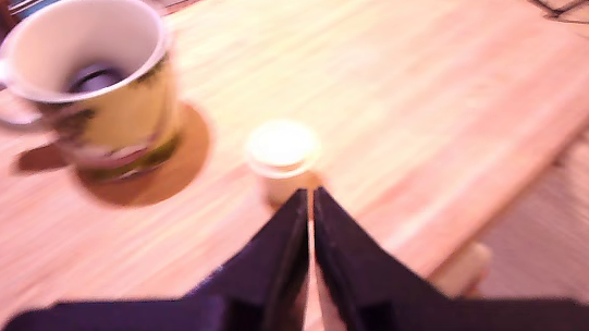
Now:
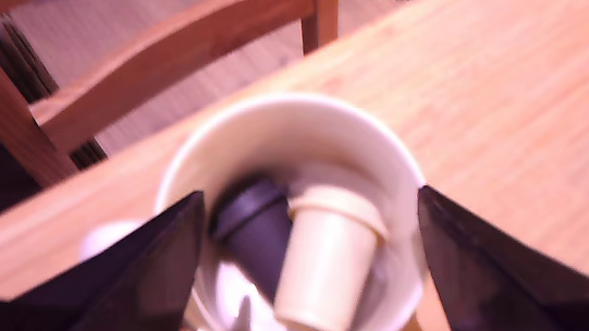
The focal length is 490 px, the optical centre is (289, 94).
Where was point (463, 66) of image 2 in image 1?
[266, 17]
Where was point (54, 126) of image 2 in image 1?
out of view
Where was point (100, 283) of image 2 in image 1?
on the gripper
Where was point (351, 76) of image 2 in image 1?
[186, 29]
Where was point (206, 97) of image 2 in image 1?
hidden
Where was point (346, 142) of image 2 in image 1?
[134, 22]
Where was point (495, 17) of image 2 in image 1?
out of view
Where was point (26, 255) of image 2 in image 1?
out of view
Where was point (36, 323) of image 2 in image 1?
on the gripper
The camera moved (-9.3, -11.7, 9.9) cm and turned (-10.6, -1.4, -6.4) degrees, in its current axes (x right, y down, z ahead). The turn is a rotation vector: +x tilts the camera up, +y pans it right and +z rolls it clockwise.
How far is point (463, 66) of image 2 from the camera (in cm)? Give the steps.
In image 1: (266, 17)
Lens distortion: small
Without the rotation = (266, 17) rotated by (10.6, 1.4, 6.4) degrees = (292, -81)
Disparity in x = 292 - 463 = -171 px
Pixels from centre = 292 - 289 = 3 px
Depth = (focal length · move right - pixels from centre · move ahead) / disparity = (490 · (-9.3) - 3 · 9.9) / (-171) = (-4557 - 29.7) / (-171) = -4586.7 / (-171) = 26.8 cm
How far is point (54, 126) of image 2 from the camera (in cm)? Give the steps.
In image 1: out of view, so can't triangulate
Depth by eye ≈ 38.8 cm
